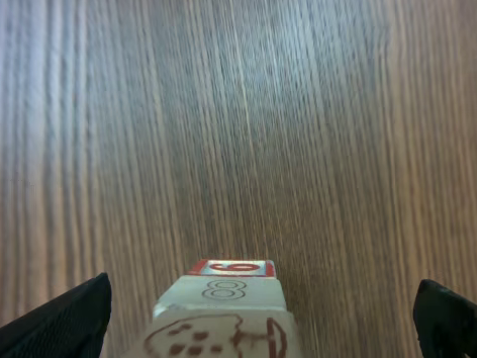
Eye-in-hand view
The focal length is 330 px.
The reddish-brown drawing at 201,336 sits 3.7 centimeters from the gripper's fingertips.
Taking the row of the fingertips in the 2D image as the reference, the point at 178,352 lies below it.
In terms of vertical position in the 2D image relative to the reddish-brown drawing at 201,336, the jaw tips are further up.
